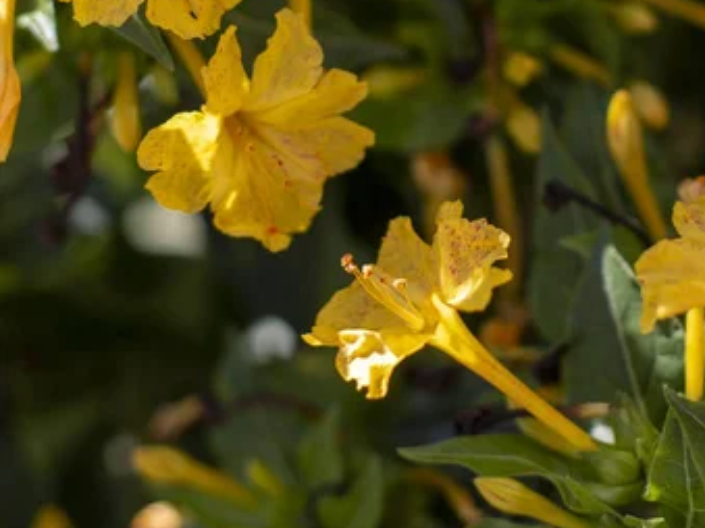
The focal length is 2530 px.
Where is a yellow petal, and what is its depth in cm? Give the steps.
Position in the image: (468, 258)
Endpoints: (458, 200), (477, 310)
Apparent size = √((477 − 458)² + (310 − 200)²) = 112 px
Actual size ≈ 1.4 cm
Depth = focal length × actual size / apparent size = 2530 × 1.4 / 112 = 31.6 cm
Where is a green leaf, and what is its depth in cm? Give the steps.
Position in the image: (535, 460)
Endpoints: (402, 450), (641, 487)
Apparent size = √((641 − 402)² + (487 − 450)²) = 242 px
Actual size ≈ 3.1 cm
Depth = focal length × actual size / apparent size = 2530 × 3.1 / 242 = 32.4 cm
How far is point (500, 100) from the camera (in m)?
0.394
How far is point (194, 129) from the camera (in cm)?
31.8
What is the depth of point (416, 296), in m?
0.314
